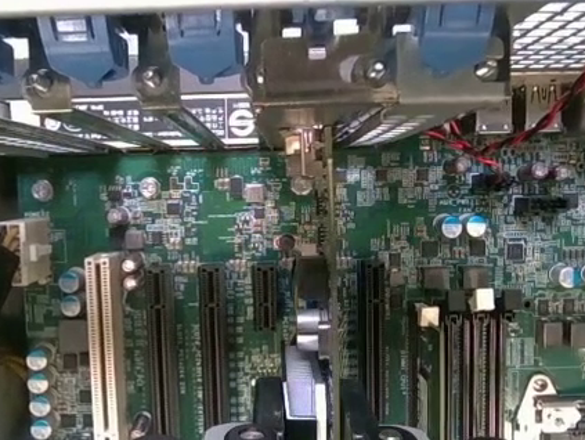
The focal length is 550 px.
the blue slot clips at (x=198, y=35) depth (from camera) (inches):
3
the green motherboard at (x=227, y=208) depth estimate (inches):
8
the gpu at (x=306, y=346) depth (from camera) (inches):
6
point (x=365, y=33) depth (from camera) (inches):
4
depth to point (x=298, y=190) (inches):
8
